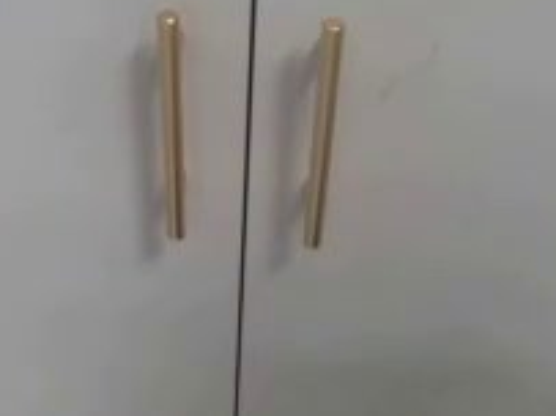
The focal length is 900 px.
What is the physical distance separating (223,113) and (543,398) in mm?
314

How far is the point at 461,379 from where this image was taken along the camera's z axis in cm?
61.2

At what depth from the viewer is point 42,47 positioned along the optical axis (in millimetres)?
438

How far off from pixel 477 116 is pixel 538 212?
0.077 meters

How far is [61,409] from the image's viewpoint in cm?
63.8

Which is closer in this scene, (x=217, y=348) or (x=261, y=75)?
(x=261, y=75)

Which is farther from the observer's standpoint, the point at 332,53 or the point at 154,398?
the point at 154,398

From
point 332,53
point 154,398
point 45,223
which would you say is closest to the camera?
point 332,53

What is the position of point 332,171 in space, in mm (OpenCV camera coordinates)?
(27, -19, 492)

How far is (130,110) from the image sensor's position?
0.464 meters

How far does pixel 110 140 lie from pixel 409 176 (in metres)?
0.159

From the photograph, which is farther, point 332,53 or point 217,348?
point 217,348

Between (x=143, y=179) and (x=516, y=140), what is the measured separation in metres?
0.195

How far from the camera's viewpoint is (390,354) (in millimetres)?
595

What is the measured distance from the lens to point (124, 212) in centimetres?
51.1

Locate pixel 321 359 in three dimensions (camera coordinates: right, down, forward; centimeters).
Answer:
(2.7, 10.0, 59.9)

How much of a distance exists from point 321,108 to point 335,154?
2.17 inches

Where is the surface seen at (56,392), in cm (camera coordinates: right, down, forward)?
(-15.7, 13.0, 62.5)

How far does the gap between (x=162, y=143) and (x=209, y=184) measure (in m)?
0.064

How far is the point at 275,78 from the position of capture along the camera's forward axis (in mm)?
452

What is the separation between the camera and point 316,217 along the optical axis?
1.576 feet

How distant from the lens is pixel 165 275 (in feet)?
1.793

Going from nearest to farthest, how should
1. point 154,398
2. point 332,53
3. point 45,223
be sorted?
point 332,53
point 45,223
point 154,398
